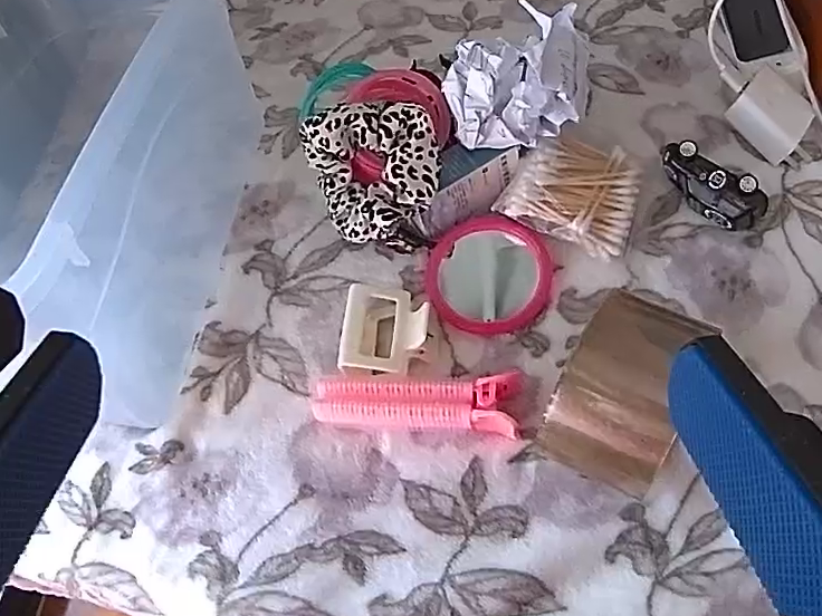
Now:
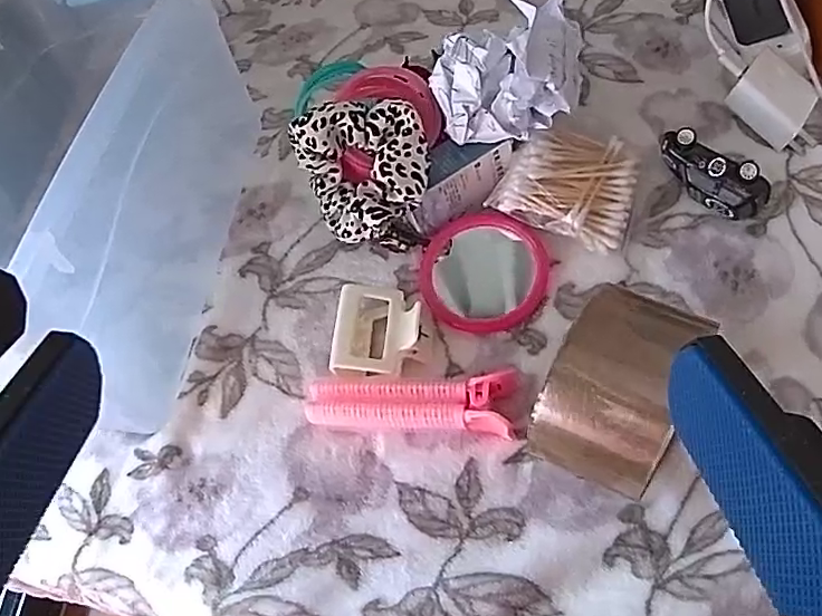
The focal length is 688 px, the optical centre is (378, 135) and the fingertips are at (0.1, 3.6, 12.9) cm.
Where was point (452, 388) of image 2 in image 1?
[459, 388]
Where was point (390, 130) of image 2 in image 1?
[403, 132]
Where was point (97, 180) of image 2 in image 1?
[113, 173]
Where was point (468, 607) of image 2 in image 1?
[474, 602]
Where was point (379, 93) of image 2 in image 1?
[390, 95]
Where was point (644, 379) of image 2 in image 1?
[647, 381]
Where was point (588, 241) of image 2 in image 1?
[591, 248]
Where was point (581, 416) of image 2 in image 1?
[589, 417]
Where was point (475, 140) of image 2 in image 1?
[484, 145]
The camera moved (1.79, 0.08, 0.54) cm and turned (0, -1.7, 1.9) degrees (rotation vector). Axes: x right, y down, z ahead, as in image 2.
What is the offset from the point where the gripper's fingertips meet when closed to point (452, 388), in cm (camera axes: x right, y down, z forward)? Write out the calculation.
In image 1: (459, 388)
Lens distortion: small
With the camera's turn undone = (459, 388) rotated by (0, 1.7, -1.9) degrees = (488, 386)
Disparity in x = 488 − 452 = 36 px
Pixels from centre = 488 − 378 = 110 px
Depth = (focal length × move right − pixels from centre × move ahead) ÷ disparity = (688 × 1.79 − 110 × 0.54) ÷ 36 = (1231.52 − 59.4) ÷ 36 = 1172.12 ÷ 36 = 32.6 cm
Right of the camera ≈ 3.7 cm
Down from the camera ≈ 12.6 cm
From the fingertips = (right, down, depth) − fingertips = (3.7, 12.6, 32.6) − (0.1, 3.6, 12.9) = (3.6, 9.0, 19.7) cm
Is that point where the fingertips would close? no
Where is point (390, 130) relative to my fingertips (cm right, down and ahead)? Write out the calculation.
In image 1: (403, 132)
Lens distortion: small
With the camera's turn undone = (403, 132) rotated by (0, 1.7, -1.9) degrees = (423, 131)
Disparity in x = 423 − 390 = 33 px
Pixels from centre = 423 − 378 = 45 px
Depth = (focal length × move right − pixels from centre × move ahead) ÷ disparity = (688 × 1.79 − 45 × 0.54) ÷ 33 = (1231.52 − 24.3) ÷ 33 = 1207.22 ÷ 33 = 36.6 cm
Right of the camera = (x − centre x) × depth ÷ focal length = (390 − 378) × 36.6 ÷ 688 = 0.6 cm
Down from the camera = (y − centre y) × depth ÷ focal length = (130 − 135) × 36.6 ÷ 688 = -0.3 cm
From the fingertips = (right, down, depth) − fingertips = (0.6, -0.3, 36.6) − (0.1, 3.6, 12.9) = (0.5, -3.9, 23.7) cm
Is that point where the fingertips would close? no
